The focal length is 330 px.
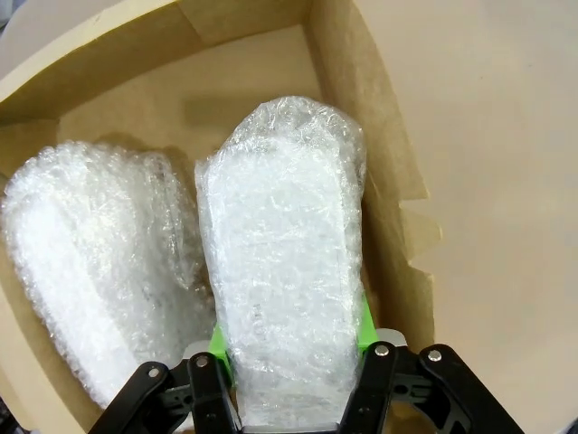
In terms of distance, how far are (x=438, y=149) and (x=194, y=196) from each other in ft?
0.508

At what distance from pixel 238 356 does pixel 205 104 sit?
0.141m

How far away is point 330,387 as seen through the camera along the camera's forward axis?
11.0cm

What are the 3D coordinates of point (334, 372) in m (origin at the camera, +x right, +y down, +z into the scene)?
(0.016, 0.056, 0.110)

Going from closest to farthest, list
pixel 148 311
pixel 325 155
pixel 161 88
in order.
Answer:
pixel 325 155 → pixel 148 311 → pixel 161 88

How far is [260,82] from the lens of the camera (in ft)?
0.595

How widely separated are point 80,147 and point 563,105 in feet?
1.060

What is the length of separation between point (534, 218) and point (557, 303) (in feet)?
0.308

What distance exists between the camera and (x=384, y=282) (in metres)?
0.170

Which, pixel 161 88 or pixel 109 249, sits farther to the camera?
pixel 161 88

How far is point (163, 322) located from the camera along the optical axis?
0.441 feet

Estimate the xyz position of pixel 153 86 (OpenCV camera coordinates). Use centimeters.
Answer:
(-8.3, -8.0, 18.0)

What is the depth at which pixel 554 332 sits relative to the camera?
22.2 cm

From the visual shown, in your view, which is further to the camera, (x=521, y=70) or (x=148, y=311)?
(x=521, y=70)

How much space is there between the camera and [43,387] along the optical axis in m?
0.127

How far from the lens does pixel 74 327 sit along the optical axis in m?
0.121

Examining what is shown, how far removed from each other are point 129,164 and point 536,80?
278 millimetres

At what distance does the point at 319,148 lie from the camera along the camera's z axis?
10.4 centimetres

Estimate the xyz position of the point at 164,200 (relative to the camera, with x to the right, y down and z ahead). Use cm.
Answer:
(-5.9, -0.8, 14.9)

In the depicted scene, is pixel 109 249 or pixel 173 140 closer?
pixel 109 249

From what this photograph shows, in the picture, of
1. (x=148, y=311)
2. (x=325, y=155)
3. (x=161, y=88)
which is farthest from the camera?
(x=161, y=88)

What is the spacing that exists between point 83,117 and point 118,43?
0.095 meters

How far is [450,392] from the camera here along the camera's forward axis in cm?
7.9
